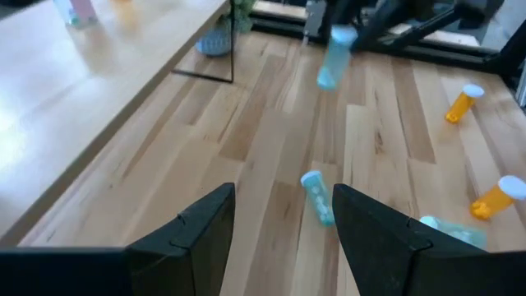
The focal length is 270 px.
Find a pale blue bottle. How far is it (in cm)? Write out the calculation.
Location: (311, 180)
Edge pixels: (308, 172), (333, 224)
Apparent span = √((333 - 308)² + (224 - 172)²) = 58 px
Physical span ≈ 6.7 cm
Depth = focal length · physical span / apparent span = 270 · 6.7 / 58 = 31.2 cm
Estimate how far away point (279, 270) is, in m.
0.272
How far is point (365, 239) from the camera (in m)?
0.081
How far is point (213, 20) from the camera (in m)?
0.325
